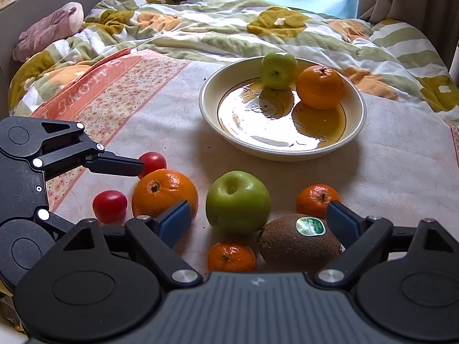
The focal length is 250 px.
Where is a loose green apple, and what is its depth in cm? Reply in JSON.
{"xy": [238, 202], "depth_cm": 17.6}
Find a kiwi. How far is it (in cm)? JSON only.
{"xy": [300, 240], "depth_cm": 15.9}
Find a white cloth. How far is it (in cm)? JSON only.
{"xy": [403, 180], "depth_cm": 24.1}
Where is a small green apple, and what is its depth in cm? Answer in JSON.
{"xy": [278, 70], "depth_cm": 31.1}
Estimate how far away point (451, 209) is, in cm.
21.1
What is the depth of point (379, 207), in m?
0.22
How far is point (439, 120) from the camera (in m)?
0.31
